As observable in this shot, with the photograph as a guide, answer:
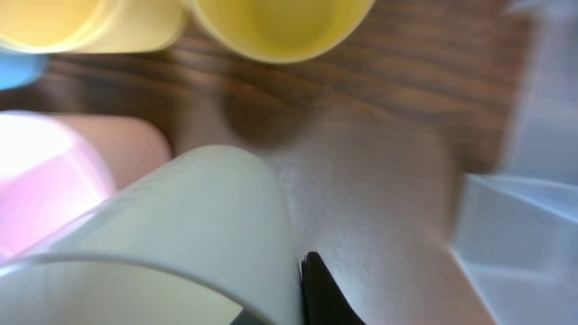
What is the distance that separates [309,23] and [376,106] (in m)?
0.070

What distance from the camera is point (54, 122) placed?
0.124 m

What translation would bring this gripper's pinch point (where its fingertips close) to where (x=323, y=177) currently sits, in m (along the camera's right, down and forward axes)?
(0.025, -0.023, 0.117)

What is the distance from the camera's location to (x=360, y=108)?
20.0 cm

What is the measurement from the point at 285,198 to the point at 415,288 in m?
0.126

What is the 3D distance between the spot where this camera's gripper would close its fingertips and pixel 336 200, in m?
0.125

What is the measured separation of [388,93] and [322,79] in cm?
4.5

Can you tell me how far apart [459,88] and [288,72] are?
0.114 meters

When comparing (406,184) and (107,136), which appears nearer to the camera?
(107,136)

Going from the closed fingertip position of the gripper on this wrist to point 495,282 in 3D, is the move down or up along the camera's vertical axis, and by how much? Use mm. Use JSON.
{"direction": "down", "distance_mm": 58}

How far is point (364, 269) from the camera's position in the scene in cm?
22.7

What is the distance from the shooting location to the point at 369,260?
0.225 meters

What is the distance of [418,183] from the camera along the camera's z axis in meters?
0.210

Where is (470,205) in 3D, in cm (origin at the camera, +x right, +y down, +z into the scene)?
(13.0, 3.1, 21.1)

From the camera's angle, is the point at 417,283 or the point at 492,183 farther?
the point at 417,283

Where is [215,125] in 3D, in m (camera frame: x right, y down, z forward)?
(-0.053, -0.027, 0.207)

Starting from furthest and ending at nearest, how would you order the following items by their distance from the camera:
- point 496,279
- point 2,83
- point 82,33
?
point 496,279 → point 2,83 → point 82,33

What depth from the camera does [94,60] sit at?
0.656 ft

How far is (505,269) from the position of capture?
0.221 metres

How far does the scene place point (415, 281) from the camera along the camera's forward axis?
0.227m

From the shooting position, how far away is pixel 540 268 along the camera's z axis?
21.9 centimetres

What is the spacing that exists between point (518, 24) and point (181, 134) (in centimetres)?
23.4

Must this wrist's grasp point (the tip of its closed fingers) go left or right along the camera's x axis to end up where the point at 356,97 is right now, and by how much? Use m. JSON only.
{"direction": "right", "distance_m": 0.045}

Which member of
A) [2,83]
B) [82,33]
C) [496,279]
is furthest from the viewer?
[496,279]

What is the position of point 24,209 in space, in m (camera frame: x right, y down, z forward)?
(-0.134, 0.024, 0.146)

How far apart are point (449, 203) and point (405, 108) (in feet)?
0.254

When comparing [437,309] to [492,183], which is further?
[437,309]
